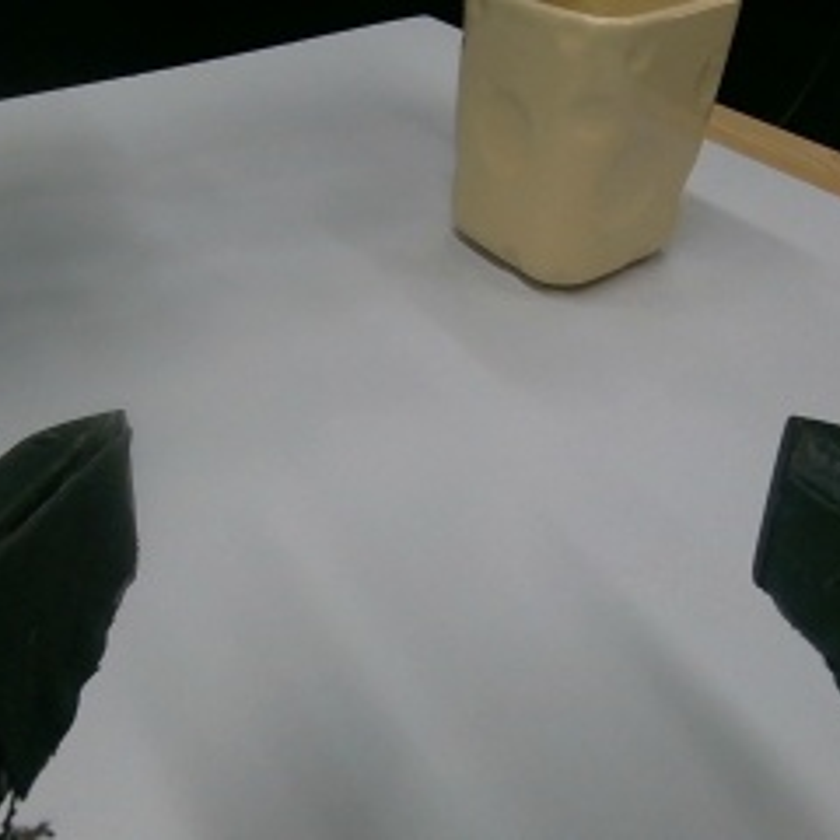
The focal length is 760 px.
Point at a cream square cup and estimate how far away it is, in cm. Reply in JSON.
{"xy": [589, 75], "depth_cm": 25.8}
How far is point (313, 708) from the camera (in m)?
0.196
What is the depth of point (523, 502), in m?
0.244
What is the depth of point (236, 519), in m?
0.241
